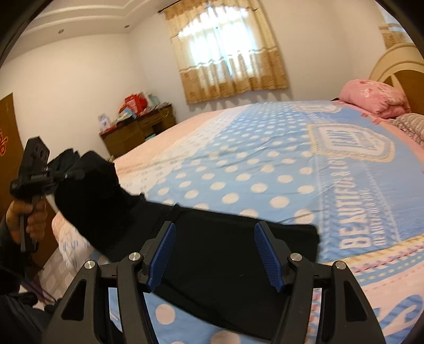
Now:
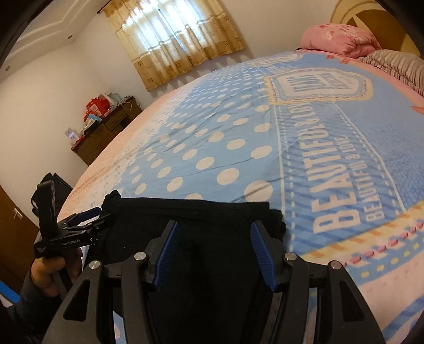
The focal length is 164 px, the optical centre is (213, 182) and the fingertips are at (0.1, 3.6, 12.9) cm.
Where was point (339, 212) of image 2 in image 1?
[357, 238]
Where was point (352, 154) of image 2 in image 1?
[370, 203]
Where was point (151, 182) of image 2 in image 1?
[204, 191]
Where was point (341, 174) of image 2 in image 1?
[361, 214]
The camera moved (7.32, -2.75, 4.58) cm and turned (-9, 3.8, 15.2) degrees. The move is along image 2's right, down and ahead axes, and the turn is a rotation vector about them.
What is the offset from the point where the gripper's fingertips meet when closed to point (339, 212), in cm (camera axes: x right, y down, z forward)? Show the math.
Same point in image 1: (357, 238)
Lens distortion: significant, but it mostly cancels in the depth
With the camera's turn undone = (357, 238) rotated by (9, -3.8, -15.2) degrees = (342, 174)
Parallax in y = 174 - 212 = -38 px
Pixels from centre = 174 - 182 = -8 px
Depth = (focal length * move down - pixels from centre * move ahead) / parallax = (164 * (-2.75) - (-8) * 4.58) / (-38) = (-451 - (-36.64)) / (-38) = -414.36 / (-38) = 10.9 cm
Right of the camera ≈ 10.9 cm
Down from the camera ≈ 2.7 cm
From the fingertips = (right, down, depth) - fingertips = (10.9, 2.7, 10.9) - (0.1, 3.6, 12.9) = (10.8, -0.9, -2.0) cm
Is that point where the fingertips would close? no
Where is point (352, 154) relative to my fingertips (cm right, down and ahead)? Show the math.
Same point in image 1: (370, 203)
Lens distortion: too large to triangulate
Estimated depth ≈ 13.5 cm
Right of the camera ≈ 16.1 cm
Down from the camera ≈ -3.2 cm
From the fingertips = (right, down, depth) - fingertips = (16.1, -3.2, 13.5) - (0.1, 3.6, 12.9) = (16.0, -6.8, 0.6) cm
Is that point where the fingertips would close? no
